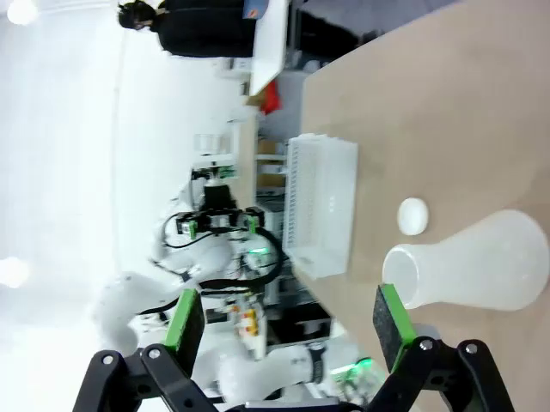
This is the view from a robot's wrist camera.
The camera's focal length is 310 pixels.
1. How far into the scene is point (338, 12), counting from the camera? Roughly is fine.
2.5 m
2. Work out how far point (199, 51) is from the camera's viewpoint. Roughly is fine.
1.5 m
3. Checking: how far is point (103, 112) from my camera right now? Roughly is fine.
3.6 m
4. How do point (470, 152) and point (74, 161) compare, which is closer to the camera?
point (470, 152)
5. Say whether point (345, 298) is located less than 0.3 m from the camera that shot this. Return a boolean.
false
6. Could you work out the distance between point (199, 51) and point (103, 112)? Roughly is fine.
2.9 m
7. Would you say point (124, 221) sits under 6.5 m away from the camera? Return a boolean.
true
8. Work out how far point (74, 161) is from point (470, 152). Roughly is fine.
4.4 m
